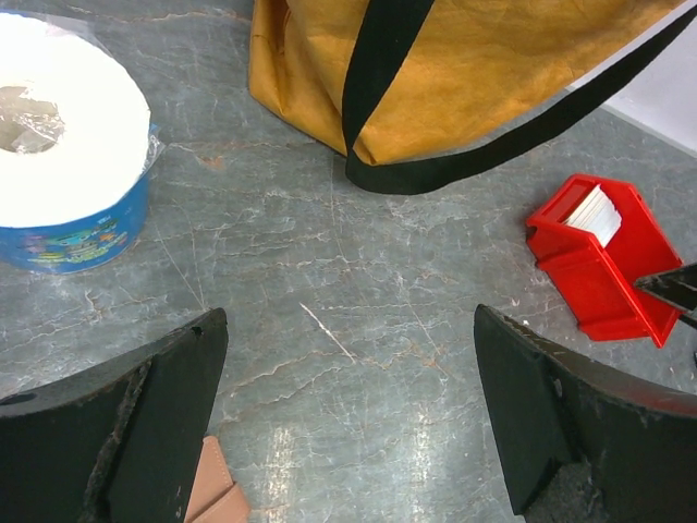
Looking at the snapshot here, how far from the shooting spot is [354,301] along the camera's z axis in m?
0.38

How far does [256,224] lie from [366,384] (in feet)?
0.53

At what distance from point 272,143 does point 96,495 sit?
33.8cm

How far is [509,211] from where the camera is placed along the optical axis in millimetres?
491

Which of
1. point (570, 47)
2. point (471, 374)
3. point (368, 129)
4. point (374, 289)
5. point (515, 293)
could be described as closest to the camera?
point (570, 47)

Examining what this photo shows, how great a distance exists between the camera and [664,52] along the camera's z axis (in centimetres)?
56.5

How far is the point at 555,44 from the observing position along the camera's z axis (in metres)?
0.30

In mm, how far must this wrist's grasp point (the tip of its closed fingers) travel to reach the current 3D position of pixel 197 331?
52

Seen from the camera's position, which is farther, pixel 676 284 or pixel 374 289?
pixel 676 284

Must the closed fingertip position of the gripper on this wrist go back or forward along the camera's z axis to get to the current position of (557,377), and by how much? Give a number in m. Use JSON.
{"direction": "back", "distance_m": 0.060}

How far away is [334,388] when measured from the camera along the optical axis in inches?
13.67

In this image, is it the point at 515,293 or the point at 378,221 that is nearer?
the point at 378,221

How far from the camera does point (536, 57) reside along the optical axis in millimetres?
314

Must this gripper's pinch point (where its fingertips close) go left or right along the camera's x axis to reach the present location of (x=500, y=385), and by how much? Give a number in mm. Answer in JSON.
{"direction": "right", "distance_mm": 44}

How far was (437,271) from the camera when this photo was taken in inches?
16.66

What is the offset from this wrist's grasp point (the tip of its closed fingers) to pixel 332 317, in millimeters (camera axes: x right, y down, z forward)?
(-17, 27, 212)

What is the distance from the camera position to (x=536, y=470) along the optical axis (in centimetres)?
9.9

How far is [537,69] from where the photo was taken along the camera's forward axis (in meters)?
0.33

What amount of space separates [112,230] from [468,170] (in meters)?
0.27

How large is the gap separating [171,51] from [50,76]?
0.570 ft

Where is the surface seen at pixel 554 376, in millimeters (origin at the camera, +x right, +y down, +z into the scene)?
(42, 24, 90)

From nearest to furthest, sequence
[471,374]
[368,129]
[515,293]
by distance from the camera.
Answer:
[368,129] < [471,374] < [515,293]

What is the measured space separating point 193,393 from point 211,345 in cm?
1.8

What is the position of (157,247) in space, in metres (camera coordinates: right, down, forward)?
(-0.146, -0.011, 0.313)

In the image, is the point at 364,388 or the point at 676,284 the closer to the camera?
the point at 364,388

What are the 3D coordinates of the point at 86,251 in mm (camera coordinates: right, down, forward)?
(-158, -7, 248)

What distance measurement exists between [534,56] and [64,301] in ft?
1.22
